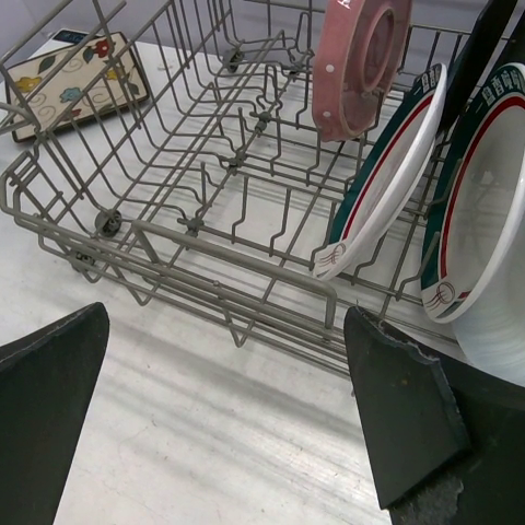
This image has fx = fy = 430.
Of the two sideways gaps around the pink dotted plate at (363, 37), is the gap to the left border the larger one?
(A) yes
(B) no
A
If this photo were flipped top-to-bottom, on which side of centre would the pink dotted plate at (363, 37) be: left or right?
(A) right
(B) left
A
